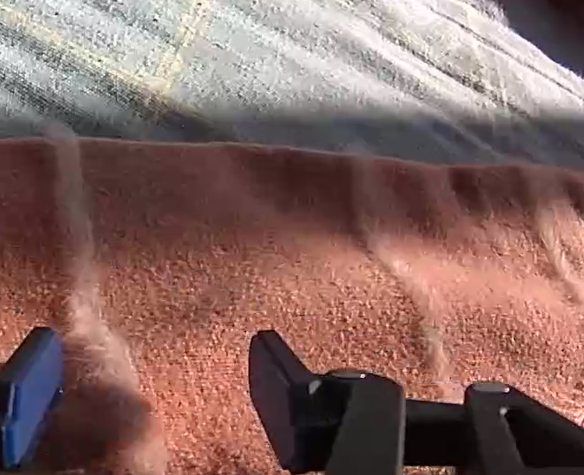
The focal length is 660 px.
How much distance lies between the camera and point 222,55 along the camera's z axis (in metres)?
0.28

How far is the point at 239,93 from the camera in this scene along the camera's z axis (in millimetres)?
265

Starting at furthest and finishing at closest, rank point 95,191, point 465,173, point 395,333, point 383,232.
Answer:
1. point 465,173
2. point 383,232
3. point 395,333
4. point 95,191

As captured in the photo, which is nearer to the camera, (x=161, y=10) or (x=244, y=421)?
(x=244, y=421)

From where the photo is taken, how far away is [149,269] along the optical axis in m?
0.19

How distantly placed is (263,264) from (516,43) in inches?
11.83

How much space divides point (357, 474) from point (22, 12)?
228 millimetres

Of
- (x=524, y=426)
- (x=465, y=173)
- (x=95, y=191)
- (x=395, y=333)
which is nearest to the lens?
(x=524, y=426)

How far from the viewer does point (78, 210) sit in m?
0.19

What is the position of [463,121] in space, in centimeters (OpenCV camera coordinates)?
(9.1, -5.8, 33.3)

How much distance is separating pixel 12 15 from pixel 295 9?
146mm

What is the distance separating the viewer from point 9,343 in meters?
0.16

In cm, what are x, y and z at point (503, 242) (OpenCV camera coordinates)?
(9.4, 0.3, 28.2)

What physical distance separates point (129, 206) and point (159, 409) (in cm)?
6.7

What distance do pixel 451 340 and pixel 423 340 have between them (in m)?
0.01

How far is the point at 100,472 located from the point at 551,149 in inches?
12.02

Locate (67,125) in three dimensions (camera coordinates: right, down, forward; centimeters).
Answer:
(-7.7, -3.9, 21.6)

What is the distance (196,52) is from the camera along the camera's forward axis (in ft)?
0.88

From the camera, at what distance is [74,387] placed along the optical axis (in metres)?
0.16

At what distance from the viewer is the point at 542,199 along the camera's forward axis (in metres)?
0.31

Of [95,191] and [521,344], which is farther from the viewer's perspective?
[521,344]

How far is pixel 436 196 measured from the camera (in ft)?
0.90

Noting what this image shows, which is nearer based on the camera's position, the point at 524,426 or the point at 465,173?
the point at 524,426
